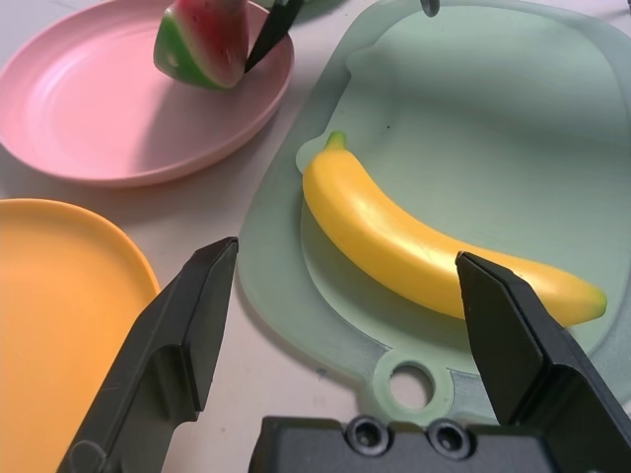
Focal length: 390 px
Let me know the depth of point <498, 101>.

Seen from the camera, point <498, 101> lies at a depth of 25.8 cm.

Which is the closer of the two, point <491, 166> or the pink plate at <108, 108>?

Checking point <491, 166> against the pink plate at <108, 108>, the one with less depth is point <491, 166>.

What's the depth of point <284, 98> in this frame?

The camera is separated from point <284, 98> by 27.6 cm.

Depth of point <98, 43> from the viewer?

In camera coordinates, point <98, 43> has a depth of 31.0 cm.

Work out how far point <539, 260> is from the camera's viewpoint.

The camera is separated from point <539, 260> by 19.7 cm.

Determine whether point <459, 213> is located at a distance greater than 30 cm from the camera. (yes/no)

No.

